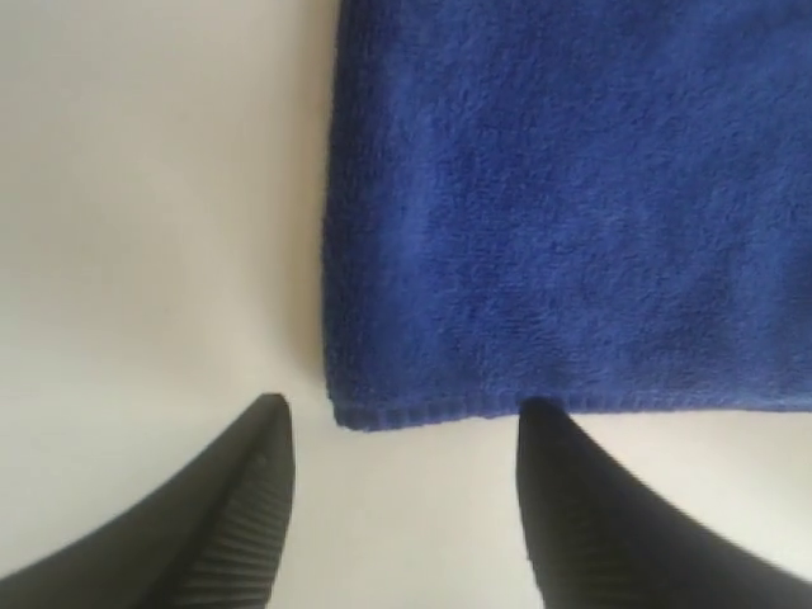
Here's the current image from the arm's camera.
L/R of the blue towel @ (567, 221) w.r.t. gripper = right
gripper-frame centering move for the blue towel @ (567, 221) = 4 cm right and 3 cm up
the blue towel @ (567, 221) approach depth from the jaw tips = 5 cm
